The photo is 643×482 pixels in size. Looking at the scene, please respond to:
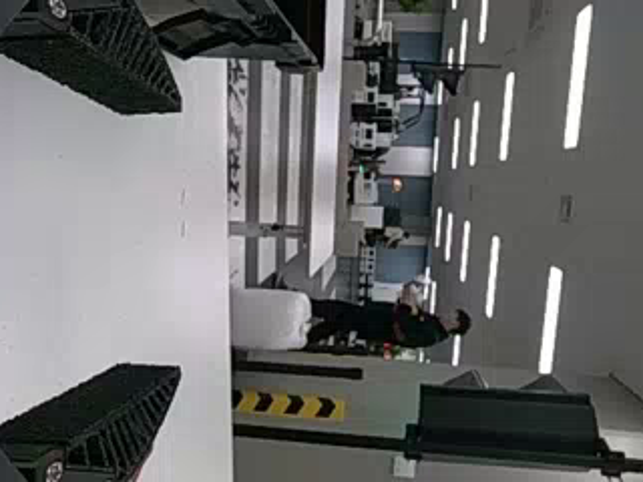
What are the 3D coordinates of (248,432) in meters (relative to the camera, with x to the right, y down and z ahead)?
(-0.303, 0.801, 1.831)

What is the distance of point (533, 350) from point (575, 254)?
140.4cm

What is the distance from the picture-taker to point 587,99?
3.75m

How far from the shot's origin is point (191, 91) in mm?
497

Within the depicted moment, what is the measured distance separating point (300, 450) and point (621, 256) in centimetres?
260.8

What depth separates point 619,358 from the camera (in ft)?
9.79

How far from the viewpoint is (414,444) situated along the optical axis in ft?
5.67

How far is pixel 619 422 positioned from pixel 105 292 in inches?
118.45

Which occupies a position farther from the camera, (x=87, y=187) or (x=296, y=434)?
(x=296, y=434)

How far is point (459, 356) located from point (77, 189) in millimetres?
8998

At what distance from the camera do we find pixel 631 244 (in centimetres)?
292.5

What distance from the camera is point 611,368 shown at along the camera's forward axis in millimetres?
3073

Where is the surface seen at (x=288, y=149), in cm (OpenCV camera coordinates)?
(-31.0, -87.2, 416.6)

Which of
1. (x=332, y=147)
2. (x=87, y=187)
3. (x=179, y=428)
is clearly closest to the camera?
(x=87, y=187)

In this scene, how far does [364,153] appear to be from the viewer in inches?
377.57

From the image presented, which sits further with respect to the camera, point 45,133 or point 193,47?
point 193,47

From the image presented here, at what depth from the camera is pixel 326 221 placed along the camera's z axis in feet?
5.42

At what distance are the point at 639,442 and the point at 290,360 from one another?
6.988 ft

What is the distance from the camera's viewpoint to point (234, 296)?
104.13 inches

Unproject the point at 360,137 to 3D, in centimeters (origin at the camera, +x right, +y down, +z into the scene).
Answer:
(83.9, -219.4, 918.9)

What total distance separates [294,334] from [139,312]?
2227 mm

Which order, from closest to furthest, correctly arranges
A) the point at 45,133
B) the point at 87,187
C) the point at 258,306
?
the point at 45,133, the point at 87,187, the point at 258,306

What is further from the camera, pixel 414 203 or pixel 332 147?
pixel 414 203
